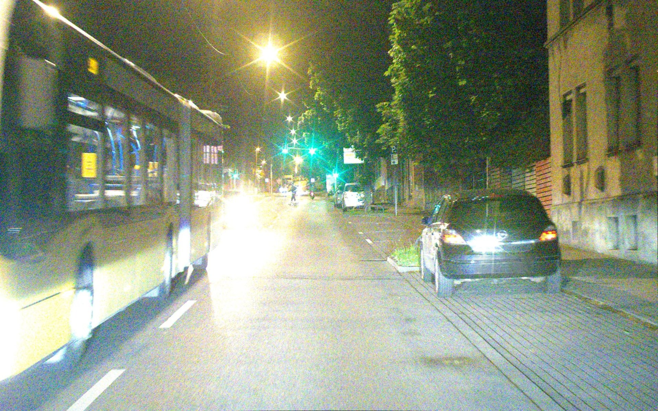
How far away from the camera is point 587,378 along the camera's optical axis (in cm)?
955

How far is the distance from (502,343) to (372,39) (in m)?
42.9

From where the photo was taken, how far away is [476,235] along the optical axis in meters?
15.5

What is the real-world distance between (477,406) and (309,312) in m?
6.24

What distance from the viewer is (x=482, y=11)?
21.8m

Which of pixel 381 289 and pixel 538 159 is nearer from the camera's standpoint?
pixel 381 289

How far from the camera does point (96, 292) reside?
1012 centimetres

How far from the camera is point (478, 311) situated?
1464cm

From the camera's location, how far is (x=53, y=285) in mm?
8275

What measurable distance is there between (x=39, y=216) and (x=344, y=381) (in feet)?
9.56

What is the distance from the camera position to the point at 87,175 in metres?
9.27

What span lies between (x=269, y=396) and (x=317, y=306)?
21.4 feet

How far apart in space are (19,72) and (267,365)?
3746 millimetres

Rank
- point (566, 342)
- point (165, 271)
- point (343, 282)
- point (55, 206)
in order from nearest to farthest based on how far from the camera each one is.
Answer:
point (55, 206)
point (566, 342)
point (165, 271)
point (343, 282)

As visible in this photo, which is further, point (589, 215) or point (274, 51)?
point (274, 51)

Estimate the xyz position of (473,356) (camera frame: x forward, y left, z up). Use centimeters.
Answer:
(1085, -135, -142)

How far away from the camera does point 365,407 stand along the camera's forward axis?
27.4 feet

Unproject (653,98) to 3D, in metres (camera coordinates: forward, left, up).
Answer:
(20.19, -5.61, 1.76)

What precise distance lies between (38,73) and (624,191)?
53.2ft

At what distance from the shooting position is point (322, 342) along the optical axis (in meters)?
11.7

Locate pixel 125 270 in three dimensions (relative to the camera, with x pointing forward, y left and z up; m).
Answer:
(11.26, 1.93, -0.66)

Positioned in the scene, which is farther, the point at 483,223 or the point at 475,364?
the point at 483,223

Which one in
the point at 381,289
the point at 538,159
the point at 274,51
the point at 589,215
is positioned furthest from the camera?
the point at 274,51
